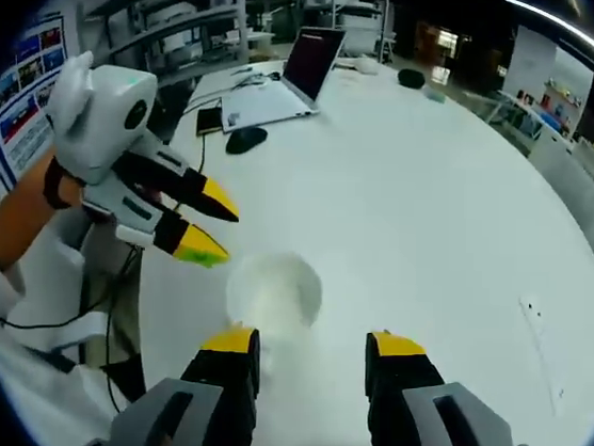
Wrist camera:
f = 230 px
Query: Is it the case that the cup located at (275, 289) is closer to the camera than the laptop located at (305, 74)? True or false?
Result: True.
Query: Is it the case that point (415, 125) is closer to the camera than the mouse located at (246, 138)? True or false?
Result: False.
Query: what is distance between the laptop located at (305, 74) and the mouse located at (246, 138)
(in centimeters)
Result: Approximately 30.9 centimeters.
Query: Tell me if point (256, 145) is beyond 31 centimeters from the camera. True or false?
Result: True.
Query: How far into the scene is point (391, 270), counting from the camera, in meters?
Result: The depth is 0.276 meters.
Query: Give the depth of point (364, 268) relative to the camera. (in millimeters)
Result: 281 millimeters or so.
